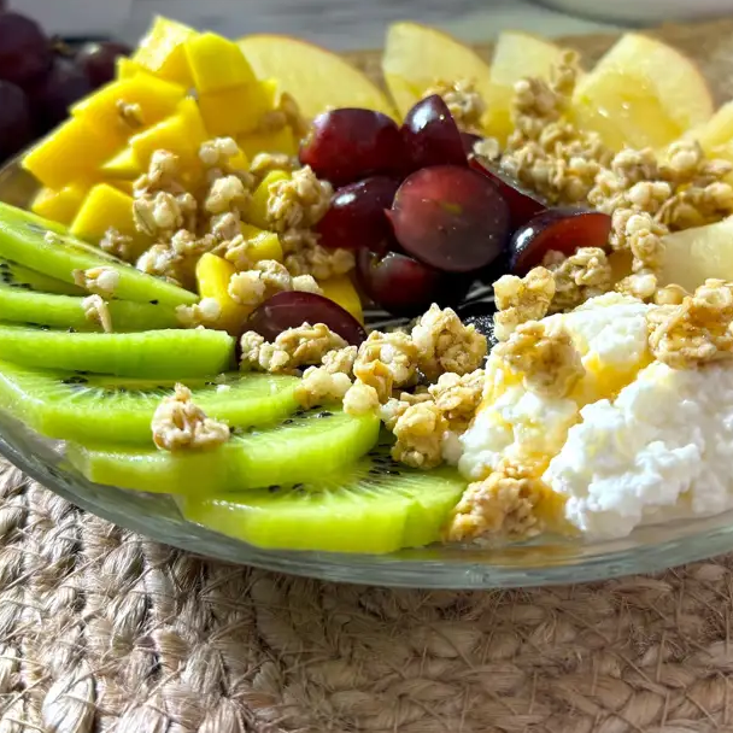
- Camera distance of the dark red grape at column 450, row 218? I need it in metres. Reply in plain English.
- Close to 0.345 m.
- What depth does the camera see the kiwi slice at column 130, row 402 at? I need it in metres. Reply in plain English.
- I'd say 0.297 m.
- Which is at a greater distance from the camera, point column 98, row 5 or the cottage cheese at column 704, row 429? Reply in plain English.
- Point column 98, row 5.
- Does the camera see point column 482, row 394 at a greater distance than point column 309, row 271?
- No.
- Say which is nearer to the lens: the clear glass plate or point column 627, row 88. Reply in plain English.
- It looks like the clear glass plate is nearer.
- I'd like to know the distance between the clear glass plate at column 539, row 557 and the dark red grape at column 450, row 218. I need it in metres. Reply in plain English.
- Roughly 0.093 m.
